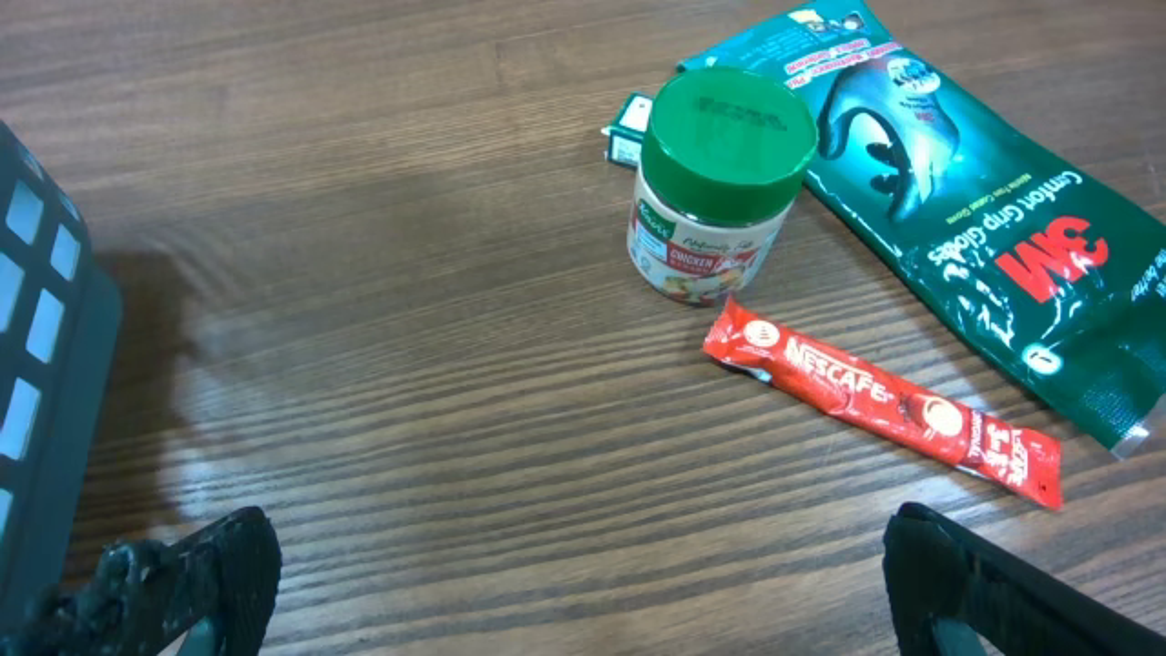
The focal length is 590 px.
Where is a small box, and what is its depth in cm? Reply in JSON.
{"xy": [625, 130], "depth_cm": 30.7}
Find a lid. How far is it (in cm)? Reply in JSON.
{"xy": [731, 139], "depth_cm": 22.3}
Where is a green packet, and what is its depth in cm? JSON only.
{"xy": [1017, 245], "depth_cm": 29.0}
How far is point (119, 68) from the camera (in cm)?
35.6
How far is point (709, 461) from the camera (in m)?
0.246
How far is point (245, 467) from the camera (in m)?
0.239
